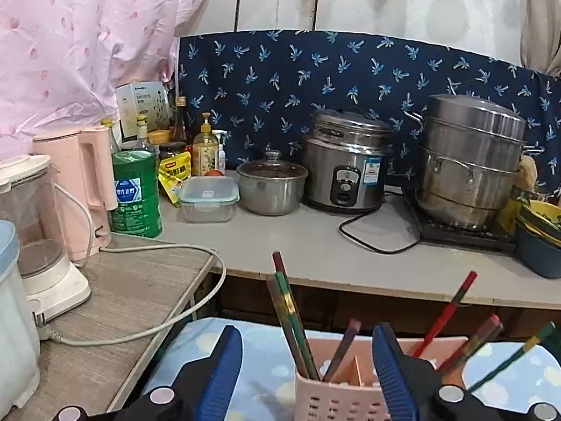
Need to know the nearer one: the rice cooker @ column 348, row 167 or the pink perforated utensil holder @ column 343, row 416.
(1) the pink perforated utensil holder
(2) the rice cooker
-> 1
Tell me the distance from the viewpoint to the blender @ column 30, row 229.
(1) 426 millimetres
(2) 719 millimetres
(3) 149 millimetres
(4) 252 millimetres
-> 1
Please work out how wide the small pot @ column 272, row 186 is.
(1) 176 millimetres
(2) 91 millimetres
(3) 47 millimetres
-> 1
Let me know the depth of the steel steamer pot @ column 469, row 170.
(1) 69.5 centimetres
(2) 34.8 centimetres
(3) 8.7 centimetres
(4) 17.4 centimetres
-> 1
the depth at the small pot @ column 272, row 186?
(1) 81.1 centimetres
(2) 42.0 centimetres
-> 1
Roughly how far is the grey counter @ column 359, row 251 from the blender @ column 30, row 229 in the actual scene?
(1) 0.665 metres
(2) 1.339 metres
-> 1
